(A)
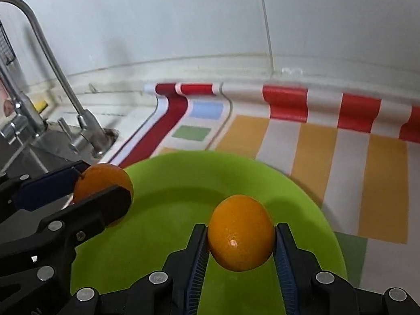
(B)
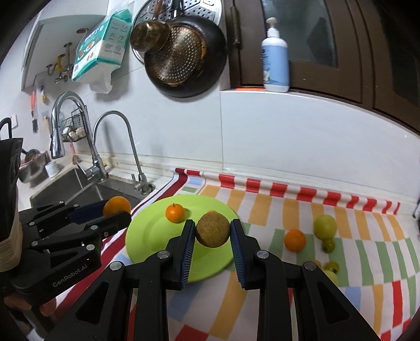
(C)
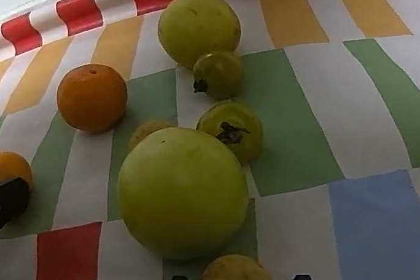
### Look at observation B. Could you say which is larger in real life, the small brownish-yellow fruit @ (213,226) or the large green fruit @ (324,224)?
the large green fruit

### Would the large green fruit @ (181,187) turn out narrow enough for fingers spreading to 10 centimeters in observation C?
yes

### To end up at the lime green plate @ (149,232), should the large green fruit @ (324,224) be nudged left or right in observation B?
left

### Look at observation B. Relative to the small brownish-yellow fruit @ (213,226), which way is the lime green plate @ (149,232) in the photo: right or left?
left

